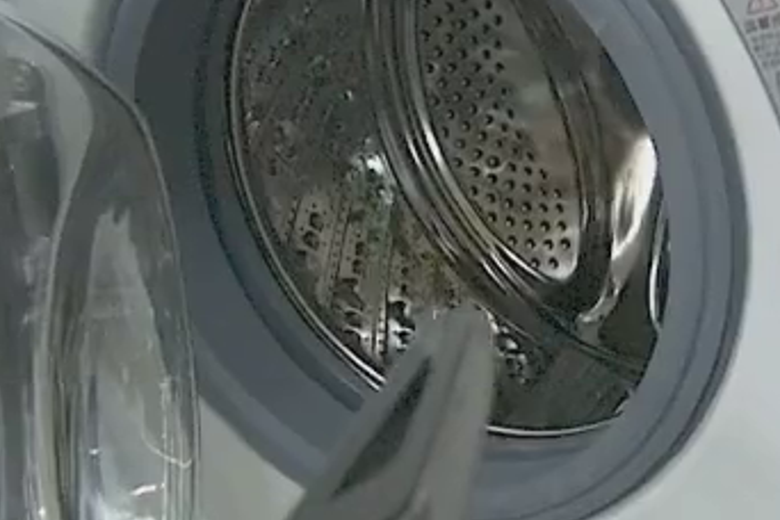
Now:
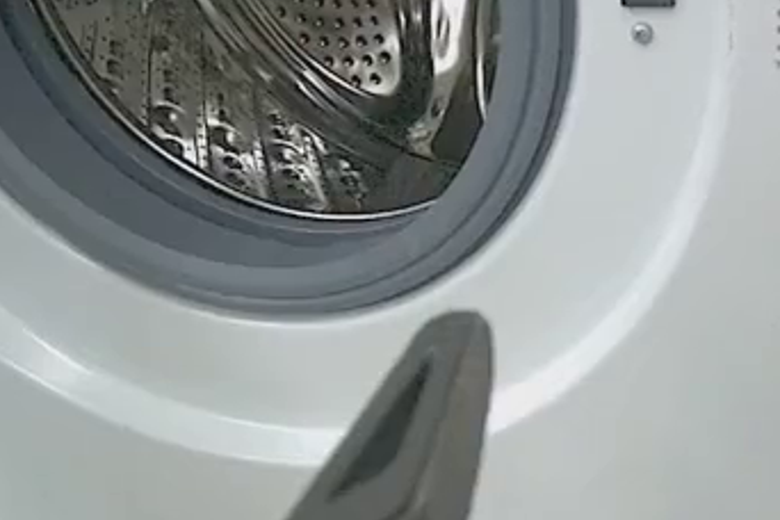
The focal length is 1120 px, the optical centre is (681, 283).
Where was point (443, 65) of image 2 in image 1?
[621, 261]
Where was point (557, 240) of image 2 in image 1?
[702, 507]
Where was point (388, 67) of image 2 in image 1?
[568, 257]
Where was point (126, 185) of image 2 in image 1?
[297, 381]
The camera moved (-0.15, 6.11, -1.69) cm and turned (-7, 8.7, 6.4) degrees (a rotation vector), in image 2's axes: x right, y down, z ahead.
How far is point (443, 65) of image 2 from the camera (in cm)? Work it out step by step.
Match in image 1: (621, 261)
Lens distortion: small
With the camera's turn undone = (621, 261) rotated by (7, -8.7, -6.4) degrees = (436, 138)
Parallax in y = 138 − 65 = 73 px
Pixels from centre = 138 − 283 = -145 px
Depth = (focal length × move down − pixels from centre × move ahead) ÷ parallax = (1120 × 6.11 − (-145) × (-1.69)) ÷ 73 = (6843.2 − 245.05) ÷ 73 = 6598.15 ÷ 73 = 90.4 cm
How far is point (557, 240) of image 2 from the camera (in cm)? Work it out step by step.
Match in image 1: (702, 507)
Lens distortion: small
With the camera's turn undone = (702, 507) rotated by (7, -8.7, -6.4) degrees = (549, 374)
Parallax in y = 374 − 240 = 134 px
Pixels from centre = 374 − 283 = 91 px
Depth = (focal length × move down − pixels from centre × move ahead) ÷ parallax = (1120 × 6.11 − 91 × (-1.69)) ÷ 134 = (6843.2 − (-153.79)) ÷ 134 = 6996.99 ÷ 134 = 52.2 cm
